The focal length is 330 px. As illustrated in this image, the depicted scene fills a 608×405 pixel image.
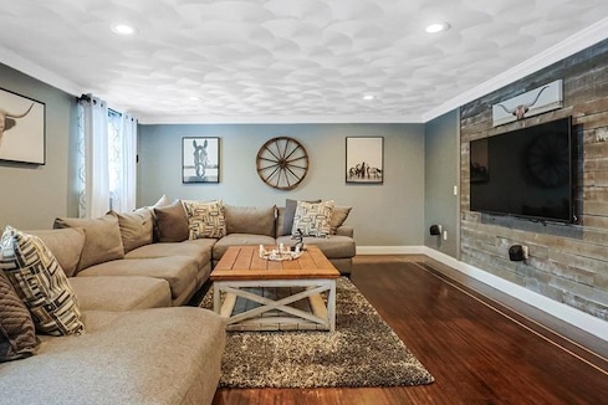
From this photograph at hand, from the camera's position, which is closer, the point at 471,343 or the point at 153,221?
the point at 471,343

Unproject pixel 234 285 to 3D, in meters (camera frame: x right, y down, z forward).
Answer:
(-0.56, 0.64, 2.64)

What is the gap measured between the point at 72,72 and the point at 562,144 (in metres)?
4.55

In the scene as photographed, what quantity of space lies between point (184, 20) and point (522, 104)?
316 cm

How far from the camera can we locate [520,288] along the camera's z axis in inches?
135

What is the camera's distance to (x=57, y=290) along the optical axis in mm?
1430

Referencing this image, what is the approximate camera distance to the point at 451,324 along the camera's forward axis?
9.16 ft

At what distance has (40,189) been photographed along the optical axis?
10.6 feet

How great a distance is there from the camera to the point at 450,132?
4712 millimetres

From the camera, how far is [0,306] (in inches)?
44.7

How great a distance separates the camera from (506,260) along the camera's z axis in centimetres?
363

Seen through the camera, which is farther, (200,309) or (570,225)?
(570,225)

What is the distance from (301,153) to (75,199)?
10.6 feet

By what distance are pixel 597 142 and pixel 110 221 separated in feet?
13.1

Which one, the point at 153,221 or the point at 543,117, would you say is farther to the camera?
the point at 153,221

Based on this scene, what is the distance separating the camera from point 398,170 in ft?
18.3

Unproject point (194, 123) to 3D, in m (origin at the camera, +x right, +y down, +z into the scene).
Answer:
(-1.81, -1.31, 5.31)

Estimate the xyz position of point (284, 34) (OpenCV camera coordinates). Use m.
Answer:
(-0.16, -1.28, 2.44)

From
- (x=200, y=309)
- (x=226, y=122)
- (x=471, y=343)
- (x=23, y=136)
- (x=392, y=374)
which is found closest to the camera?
(x=200, y=309)

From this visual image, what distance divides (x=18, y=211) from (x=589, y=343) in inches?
188

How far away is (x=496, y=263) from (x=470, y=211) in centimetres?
71

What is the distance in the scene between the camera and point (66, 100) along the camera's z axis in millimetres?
3591

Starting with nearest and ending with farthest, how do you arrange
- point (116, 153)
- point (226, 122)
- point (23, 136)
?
point (23, 136) < point (116, 153) < point (226, 122)
